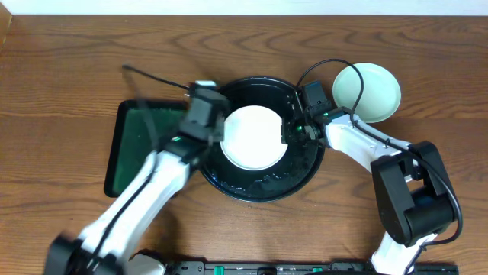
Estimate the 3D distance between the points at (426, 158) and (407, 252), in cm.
16.7
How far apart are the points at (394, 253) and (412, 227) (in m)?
0.131
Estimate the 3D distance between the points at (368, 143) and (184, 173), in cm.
29.6
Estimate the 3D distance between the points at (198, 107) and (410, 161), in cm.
34.6
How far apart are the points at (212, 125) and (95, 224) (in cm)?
26.8
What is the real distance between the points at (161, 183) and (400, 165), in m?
0.352
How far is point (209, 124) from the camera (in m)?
0.628
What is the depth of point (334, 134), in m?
0.648
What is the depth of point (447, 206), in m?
0.481
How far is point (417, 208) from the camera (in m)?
0.482
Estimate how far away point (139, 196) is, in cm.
48.3
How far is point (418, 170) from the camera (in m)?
0.524
